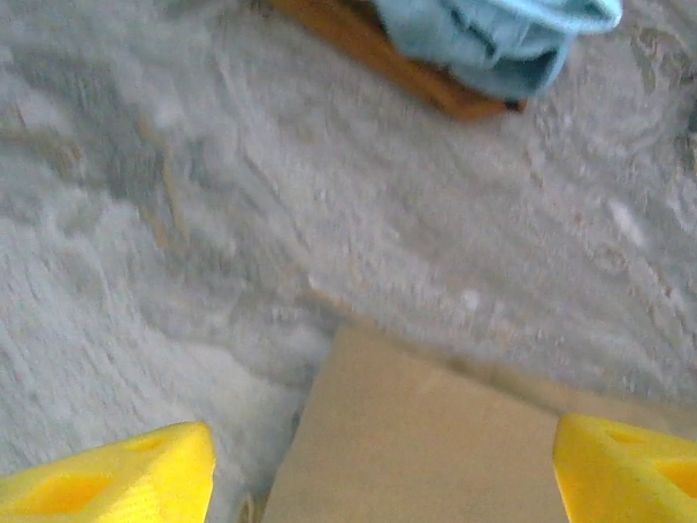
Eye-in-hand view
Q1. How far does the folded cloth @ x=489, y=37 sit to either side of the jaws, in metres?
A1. Right by 0.048 m

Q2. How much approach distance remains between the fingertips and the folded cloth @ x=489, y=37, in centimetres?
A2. About 15.5 cm

